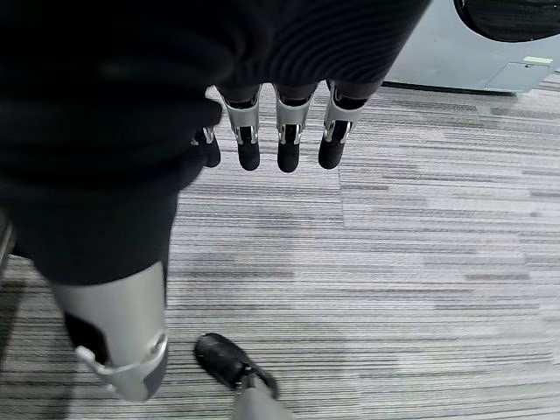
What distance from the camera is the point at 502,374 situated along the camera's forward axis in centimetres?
56.6

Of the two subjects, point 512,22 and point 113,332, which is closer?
point 113,332

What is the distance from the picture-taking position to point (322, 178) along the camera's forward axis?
2.260 feet

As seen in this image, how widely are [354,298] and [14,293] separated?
682 mm

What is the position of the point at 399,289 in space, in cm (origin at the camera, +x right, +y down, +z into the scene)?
(29.1, 14.5, 60.9)

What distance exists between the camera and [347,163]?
71.1 centimetres

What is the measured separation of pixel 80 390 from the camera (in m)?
0.496

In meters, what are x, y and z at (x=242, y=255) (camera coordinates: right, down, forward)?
(-0.052, 0.072, 0.603)

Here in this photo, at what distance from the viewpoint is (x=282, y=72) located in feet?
0.240

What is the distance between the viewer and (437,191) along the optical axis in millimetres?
707

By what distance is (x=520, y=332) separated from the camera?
0.599m

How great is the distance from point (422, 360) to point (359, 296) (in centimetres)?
17.2

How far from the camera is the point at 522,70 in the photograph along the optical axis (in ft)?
2.409

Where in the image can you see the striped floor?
(419, 279)

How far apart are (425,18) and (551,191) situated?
22.34 inches

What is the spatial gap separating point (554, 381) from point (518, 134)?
2.127 ft

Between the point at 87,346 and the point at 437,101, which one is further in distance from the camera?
the point at 437,101

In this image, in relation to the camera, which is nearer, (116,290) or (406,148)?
(116,290)
